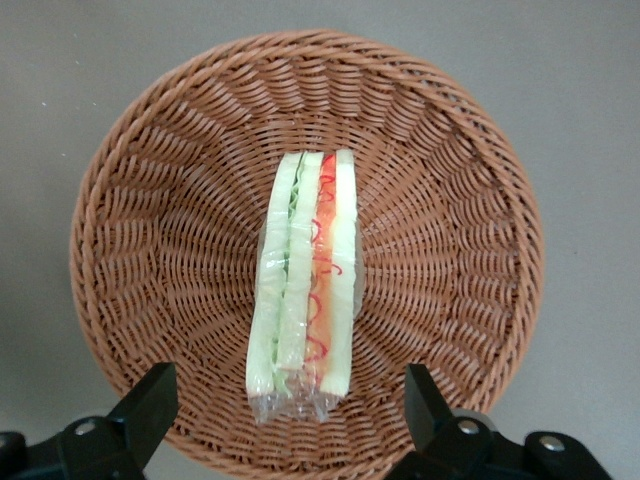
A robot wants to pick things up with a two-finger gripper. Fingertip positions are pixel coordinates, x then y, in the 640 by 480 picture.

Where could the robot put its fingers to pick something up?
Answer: [[215, 322], [392, 310]]

